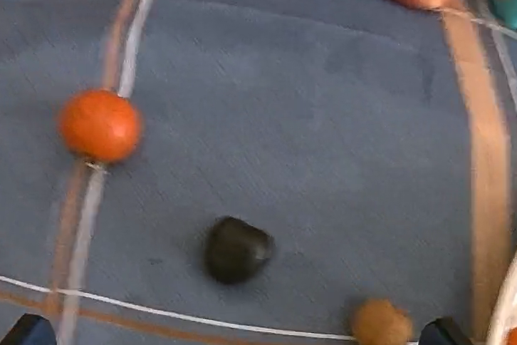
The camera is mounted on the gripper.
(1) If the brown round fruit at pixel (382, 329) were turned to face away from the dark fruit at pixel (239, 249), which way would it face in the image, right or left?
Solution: right
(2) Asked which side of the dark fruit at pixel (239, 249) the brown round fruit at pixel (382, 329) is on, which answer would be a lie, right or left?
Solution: left
